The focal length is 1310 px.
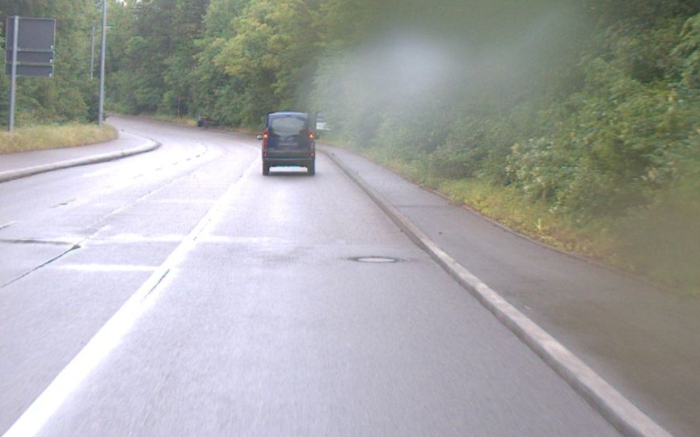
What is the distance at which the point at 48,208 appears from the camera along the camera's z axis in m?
23.9

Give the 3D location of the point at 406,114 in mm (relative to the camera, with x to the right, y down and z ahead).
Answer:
(2170, -3839, 50313)

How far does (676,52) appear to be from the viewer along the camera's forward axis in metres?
17.2

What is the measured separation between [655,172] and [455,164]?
18441mm

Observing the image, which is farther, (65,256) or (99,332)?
(65,256)

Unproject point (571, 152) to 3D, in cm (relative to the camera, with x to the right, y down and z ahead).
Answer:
(339, -97, 2004)

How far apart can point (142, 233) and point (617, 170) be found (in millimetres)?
6857

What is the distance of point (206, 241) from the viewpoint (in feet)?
59.4

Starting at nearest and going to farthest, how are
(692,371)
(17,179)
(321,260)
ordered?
1. (692,371)
2. (321,260)
3. (17,179)

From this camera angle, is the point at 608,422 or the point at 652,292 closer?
the point at 608,422

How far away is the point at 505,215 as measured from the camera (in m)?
20.9

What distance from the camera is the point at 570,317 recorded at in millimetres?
10369

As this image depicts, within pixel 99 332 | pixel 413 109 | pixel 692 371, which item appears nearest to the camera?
pixel 692 371

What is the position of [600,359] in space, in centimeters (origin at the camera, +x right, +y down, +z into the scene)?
(158, 85, 839)

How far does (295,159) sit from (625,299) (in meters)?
27.5

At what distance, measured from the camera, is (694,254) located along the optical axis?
14.8 meters

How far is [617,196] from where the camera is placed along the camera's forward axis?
17.6 meters

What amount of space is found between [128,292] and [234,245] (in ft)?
16.8

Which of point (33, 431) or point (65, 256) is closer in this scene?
point (33, 431)

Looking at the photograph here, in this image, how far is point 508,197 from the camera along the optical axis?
24.0 m

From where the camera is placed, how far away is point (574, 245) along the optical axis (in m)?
16.2

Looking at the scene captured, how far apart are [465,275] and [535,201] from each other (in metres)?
6.82

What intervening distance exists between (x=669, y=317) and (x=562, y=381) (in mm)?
2482
